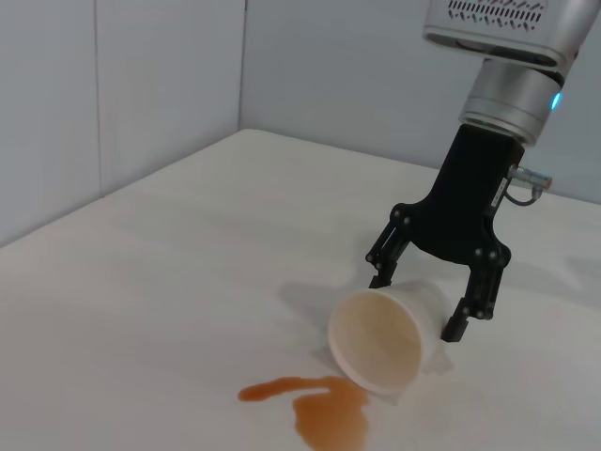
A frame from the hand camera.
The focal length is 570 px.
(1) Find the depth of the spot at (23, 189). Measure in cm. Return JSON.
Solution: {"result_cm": 52}
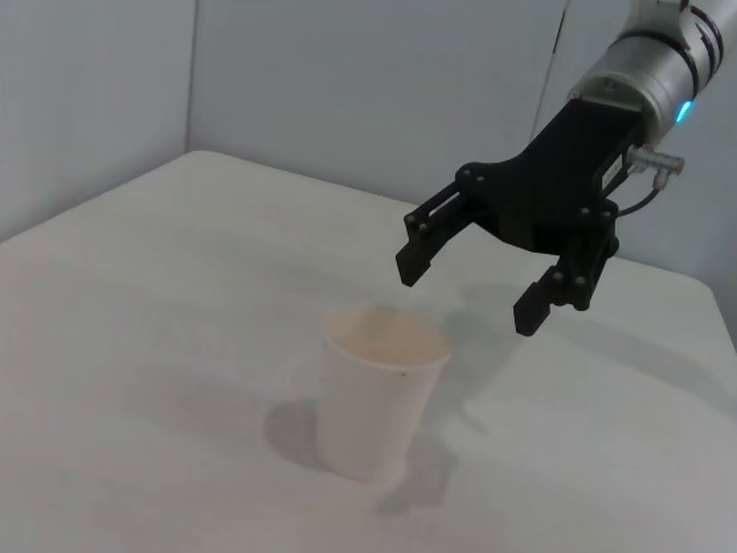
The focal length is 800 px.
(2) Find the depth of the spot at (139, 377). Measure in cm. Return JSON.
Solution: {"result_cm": 50}
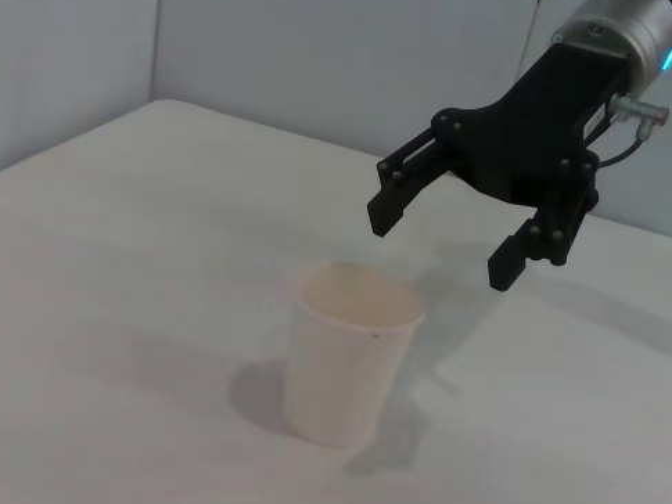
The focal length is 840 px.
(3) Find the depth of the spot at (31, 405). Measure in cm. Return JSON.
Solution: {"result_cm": 44}
